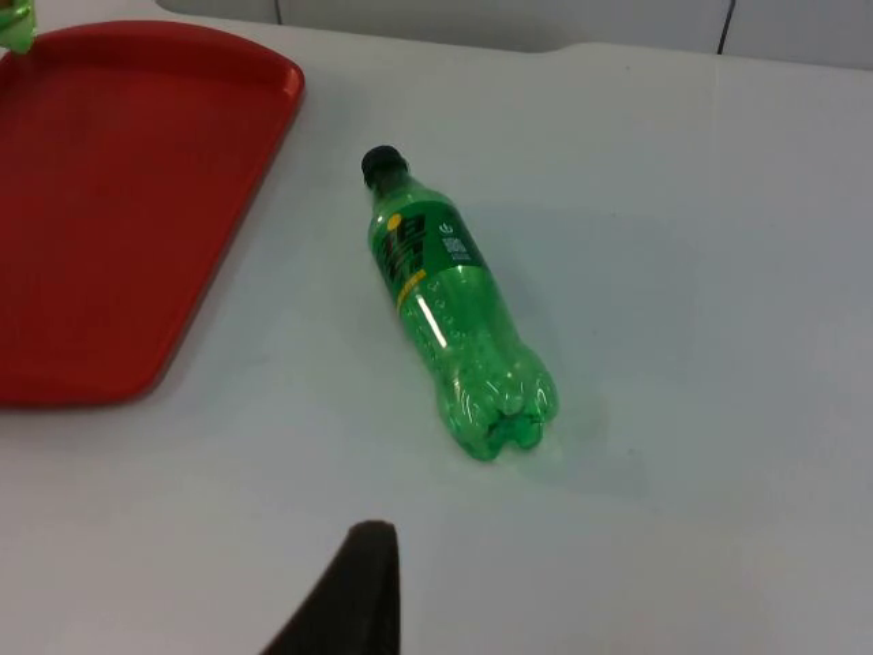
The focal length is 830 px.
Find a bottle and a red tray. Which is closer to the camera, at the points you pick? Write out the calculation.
Bottle: at (495, 388), depth ≈ 43.7 cm
Red tray: at (143, 128), depth ≈ 65.0 cm
Comparison: 43.7 < 65.0
Answer: bottle
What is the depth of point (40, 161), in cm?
62.4
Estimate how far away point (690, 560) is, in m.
0.42
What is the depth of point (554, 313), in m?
0.53
